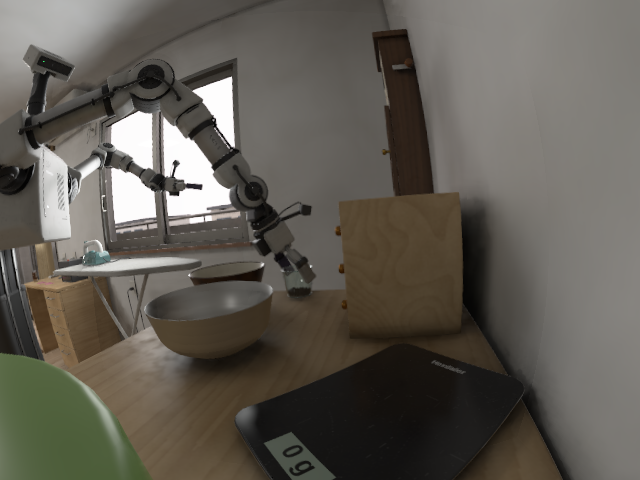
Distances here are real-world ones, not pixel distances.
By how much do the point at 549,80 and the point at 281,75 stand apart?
1552 mm

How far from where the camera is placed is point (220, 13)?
1407 mm

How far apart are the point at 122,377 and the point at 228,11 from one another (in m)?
2.014

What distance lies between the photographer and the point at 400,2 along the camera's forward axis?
70.0 centimetres

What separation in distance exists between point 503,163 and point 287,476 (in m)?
0.346

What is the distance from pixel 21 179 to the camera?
38.1 centimetres

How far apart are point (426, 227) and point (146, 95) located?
0.529 m

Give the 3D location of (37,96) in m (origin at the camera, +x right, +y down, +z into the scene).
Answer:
(-0.790, -0.402, 0.466)

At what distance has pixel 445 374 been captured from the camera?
246 millimetres

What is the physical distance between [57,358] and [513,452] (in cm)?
319.7

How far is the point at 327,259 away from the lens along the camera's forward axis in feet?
4.883

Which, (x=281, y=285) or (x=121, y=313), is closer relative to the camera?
(x=281, y=285)

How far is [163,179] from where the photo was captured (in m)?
1.094

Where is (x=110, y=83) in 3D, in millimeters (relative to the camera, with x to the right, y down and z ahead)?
(-394, -295, 393)

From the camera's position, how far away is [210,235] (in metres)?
1.710

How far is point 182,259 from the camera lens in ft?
4.110

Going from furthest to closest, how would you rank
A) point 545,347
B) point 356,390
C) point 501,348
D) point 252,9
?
point 252,9, point 501,348, point 356,390, point 545,347

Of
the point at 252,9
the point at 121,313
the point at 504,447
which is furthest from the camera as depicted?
the point at 121,313

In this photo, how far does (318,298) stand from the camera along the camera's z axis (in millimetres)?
611

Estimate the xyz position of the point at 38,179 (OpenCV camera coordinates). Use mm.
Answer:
(-654, -140, 441)

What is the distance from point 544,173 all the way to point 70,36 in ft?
7.811

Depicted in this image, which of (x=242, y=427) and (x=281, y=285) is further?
(x=281, y=285)

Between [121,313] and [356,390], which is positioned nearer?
[356,390]
